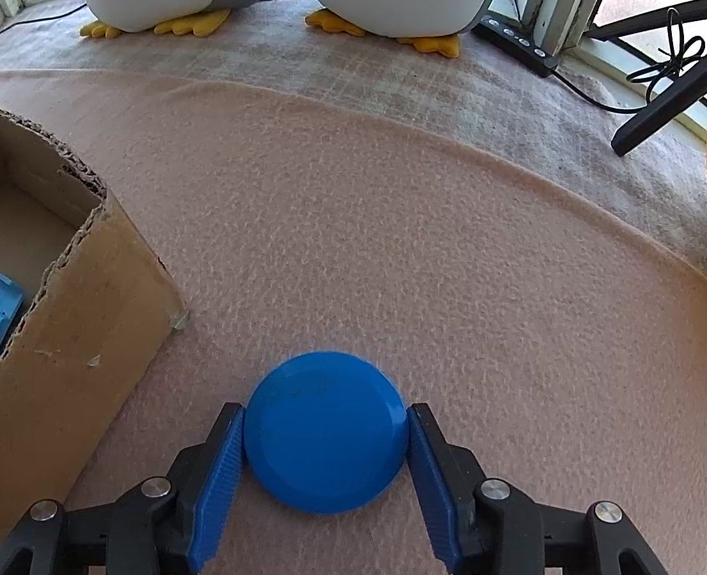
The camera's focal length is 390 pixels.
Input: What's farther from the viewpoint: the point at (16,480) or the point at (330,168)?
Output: The point at (330,168).
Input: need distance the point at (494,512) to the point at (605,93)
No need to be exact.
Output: 29 cm.
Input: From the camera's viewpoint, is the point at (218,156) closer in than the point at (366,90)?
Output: Yes.
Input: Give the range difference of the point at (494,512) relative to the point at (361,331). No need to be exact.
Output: -7 cm.
